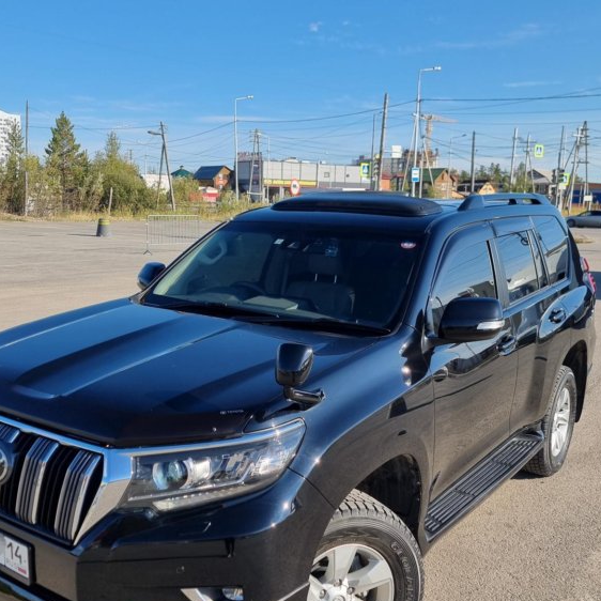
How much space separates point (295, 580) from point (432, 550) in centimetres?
183

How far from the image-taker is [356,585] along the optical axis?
2446 mm

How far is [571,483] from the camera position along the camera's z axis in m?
4.63

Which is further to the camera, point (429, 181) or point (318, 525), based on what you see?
point (429, 181)

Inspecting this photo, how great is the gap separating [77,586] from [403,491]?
1419 millimetres

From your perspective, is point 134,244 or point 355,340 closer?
point 355,340

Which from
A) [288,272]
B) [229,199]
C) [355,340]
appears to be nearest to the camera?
[355,340]

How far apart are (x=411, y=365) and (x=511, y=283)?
1396 mm

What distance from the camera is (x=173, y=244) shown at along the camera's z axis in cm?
2552

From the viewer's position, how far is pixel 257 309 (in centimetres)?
327

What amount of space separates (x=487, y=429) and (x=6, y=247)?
879 inches

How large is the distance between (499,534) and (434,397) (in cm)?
150

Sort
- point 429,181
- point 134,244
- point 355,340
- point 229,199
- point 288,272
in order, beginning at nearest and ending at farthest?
1. point 355,340
2. point 288,272
3. point 134,244
4. point 229,199
5. point 429,181

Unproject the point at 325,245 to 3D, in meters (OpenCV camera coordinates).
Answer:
(0.14, -0.30, 3.52)

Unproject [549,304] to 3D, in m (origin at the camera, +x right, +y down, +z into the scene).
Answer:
(1.63, 0.02, 4.31)

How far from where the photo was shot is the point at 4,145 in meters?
49.7

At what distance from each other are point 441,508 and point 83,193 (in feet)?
170

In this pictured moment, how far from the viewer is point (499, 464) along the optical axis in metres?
3.80

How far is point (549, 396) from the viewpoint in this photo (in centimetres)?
437

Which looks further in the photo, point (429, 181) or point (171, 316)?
point (429, 181)

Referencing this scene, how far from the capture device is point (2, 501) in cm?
215

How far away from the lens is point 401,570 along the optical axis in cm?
256

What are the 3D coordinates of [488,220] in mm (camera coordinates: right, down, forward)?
(1090, -464, 3811)
